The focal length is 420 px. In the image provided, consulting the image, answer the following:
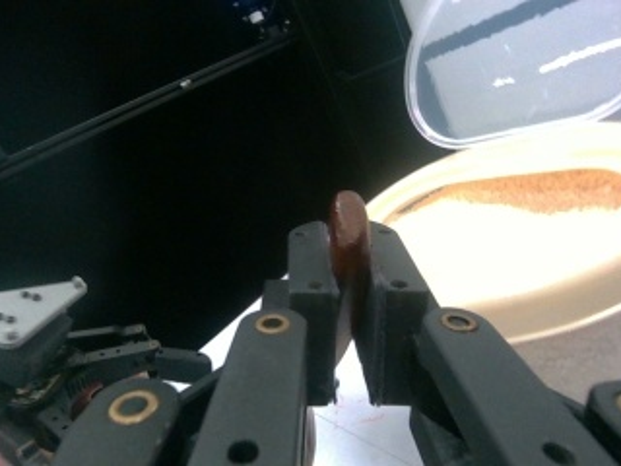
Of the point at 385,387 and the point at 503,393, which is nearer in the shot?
the point at 503,393

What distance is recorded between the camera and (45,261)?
1.005 metres

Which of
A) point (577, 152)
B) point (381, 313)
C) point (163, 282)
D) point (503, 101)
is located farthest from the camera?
point (163, 282)

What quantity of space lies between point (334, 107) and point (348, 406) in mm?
1304

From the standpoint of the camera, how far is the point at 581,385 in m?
0.194

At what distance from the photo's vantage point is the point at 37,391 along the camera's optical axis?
0.252 m

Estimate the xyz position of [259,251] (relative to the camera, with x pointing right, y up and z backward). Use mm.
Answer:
(-172, -62, -1404)

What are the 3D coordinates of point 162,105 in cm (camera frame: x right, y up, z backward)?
(-42.2, 36.1, -118.4)

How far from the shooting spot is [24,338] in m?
0.234

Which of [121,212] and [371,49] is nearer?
[121,212]

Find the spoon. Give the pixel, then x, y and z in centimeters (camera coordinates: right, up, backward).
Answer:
(348, 237), at (0.8, -0.1, -9.2)

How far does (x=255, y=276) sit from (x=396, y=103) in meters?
0.782

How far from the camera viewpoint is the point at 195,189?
1254 millimetres

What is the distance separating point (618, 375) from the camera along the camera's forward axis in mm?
193

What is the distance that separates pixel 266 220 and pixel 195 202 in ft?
0.859

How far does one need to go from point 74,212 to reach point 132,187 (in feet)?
0.530

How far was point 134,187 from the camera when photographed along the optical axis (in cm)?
114.2

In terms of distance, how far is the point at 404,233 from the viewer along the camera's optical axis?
0.283 metres
